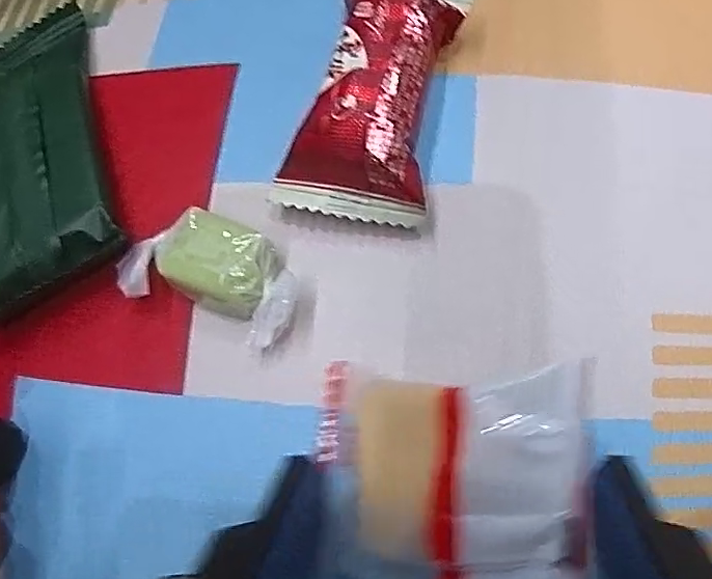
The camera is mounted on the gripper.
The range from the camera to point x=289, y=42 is 6.3 inches.
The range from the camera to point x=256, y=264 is 5.3 inches.
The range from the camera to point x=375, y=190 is 5.2 inches.
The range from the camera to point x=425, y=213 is 5.2 inches.
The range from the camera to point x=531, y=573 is 4.2 inches.
